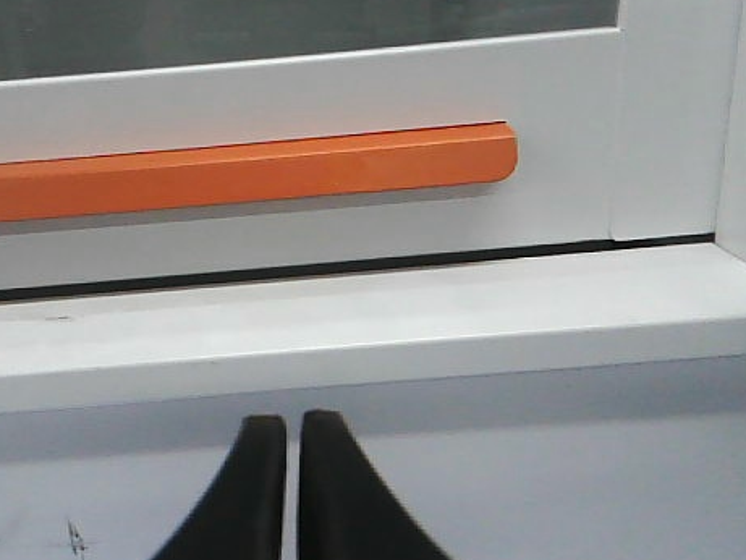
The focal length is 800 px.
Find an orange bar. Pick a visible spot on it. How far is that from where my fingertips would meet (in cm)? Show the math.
Where the fingertips would meet: at (295, 472), depth ~ 12.0 cm
Orange bar: at (479, 152), depth ~ 37.0 cm
Ahead = object depth - fingertip depth = 37.0 - 12.0 = 25.0 cm
Right of the fingertips ~ 8.4 cm
Down from the fingertips ~ -8.4 cm
Straight-line distance = sqrt(ahead**2 + right**2 + down**2) = sqrt(25.0**2 + 8.4**2 + (-8.4)**2) = 27.7 cm
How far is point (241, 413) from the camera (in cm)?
39.4
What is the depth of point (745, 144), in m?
0.384
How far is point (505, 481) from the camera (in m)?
0.399
